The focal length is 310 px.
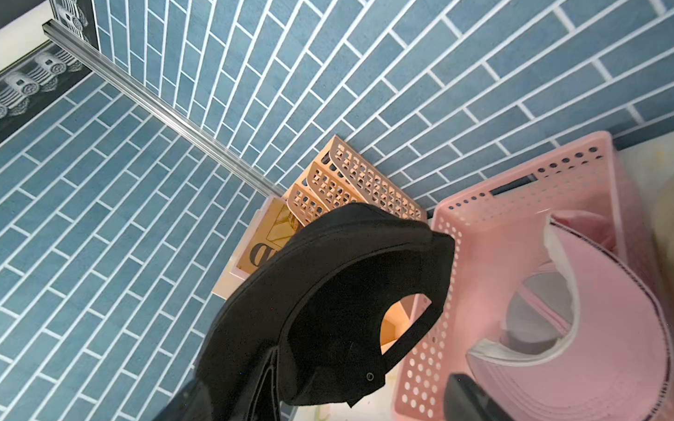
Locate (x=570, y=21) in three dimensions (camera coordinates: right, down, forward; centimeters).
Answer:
(27.6, -21.0, 38.9)

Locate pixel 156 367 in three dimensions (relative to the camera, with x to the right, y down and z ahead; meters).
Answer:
(-0.402, 0.324, 0.670)

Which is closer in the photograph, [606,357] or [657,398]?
[657,398]

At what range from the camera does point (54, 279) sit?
0.614m

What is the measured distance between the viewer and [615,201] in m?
0.329

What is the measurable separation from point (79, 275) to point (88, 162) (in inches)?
9.71

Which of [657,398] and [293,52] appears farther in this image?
[293,52]

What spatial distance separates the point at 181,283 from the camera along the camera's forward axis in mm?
741

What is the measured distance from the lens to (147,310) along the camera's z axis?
0.688m

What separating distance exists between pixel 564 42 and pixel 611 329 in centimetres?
32.7

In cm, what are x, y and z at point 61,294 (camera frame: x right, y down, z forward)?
(-57.2, 16.1, 61.4)

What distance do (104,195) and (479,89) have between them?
80.5 centimetres

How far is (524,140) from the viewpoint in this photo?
1.764 feet

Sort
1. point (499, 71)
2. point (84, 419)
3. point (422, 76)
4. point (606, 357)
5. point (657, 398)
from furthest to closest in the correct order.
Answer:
point (84, 419) > point (422, 76) > point (499, 71) > point (606, 357) > point (657, 398)

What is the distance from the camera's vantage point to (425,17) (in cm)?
45.0

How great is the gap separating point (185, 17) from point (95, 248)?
498 millimetres

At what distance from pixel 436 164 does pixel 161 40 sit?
0.639 meters

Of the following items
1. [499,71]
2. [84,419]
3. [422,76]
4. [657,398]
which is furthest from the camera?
[84,419]

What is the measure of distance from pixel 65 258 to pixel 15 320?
12.8cm

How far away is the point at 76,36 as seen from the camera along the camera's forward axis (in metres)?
0.750

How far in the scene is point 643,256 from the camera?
1.080ft

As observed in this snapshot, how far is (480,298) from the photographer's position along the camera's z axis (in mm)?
498
